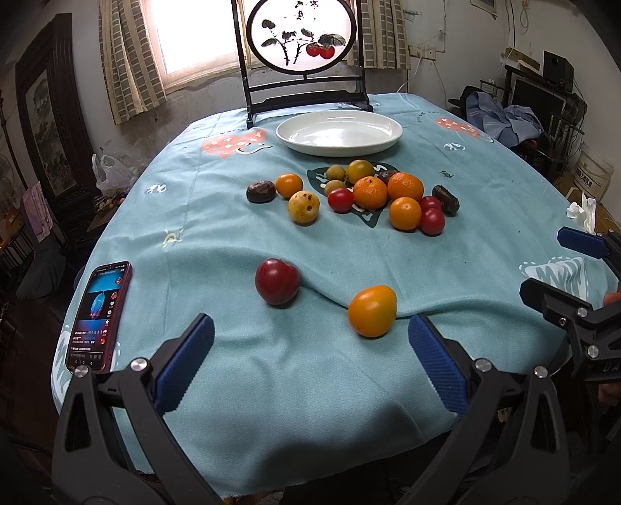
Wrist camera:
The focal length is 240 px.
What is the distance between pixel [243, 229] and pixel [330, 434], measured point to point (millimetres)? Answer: 241 mm.
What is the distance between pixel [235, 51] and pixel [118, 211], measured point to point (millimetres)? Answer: 1146 mm.
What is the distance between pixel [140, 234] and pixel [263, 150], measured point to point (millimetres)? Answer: 281 mm.
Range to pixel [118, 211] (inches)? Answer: 13.7 in.
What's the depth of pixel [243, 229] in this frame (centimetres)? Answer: 28.8 cm.
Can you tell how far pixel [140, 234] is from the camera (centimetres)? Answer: 29.8 cm.
